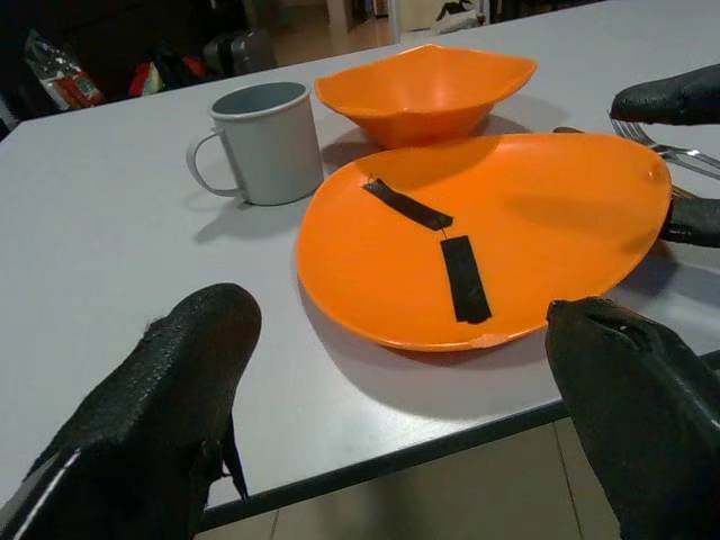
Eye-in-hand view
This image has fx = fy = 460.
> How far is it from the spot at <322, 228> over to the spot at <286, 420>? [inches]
5.4 inches.
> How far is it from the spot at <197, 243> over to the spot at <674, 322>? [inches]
12.6 inches.
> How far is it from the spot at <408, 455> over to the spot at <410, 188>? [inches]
8.3 inches.
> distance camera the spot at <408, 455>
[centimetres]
20.3 centimetres.
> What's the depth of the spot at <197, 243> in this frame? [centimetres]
35.9 centimetres.
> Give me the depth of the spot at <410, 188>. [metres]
0.355 metres.
